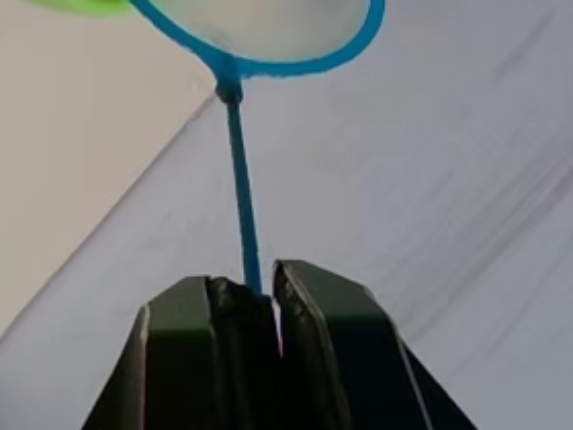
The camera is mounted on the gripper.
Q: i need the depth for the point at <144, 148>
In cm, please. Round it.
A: 62 cm
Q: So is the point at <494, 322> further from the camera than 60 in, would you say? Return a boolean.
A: false
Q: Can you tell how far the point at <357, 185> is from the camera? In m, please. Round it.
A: 0.63 m
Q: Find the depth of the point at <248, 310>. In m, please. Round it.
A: 0.08 m
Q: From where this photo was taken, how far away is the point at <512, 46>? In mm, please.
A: 616 mm
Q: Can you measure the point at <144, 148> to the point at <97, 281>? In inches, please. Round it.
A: 5 in
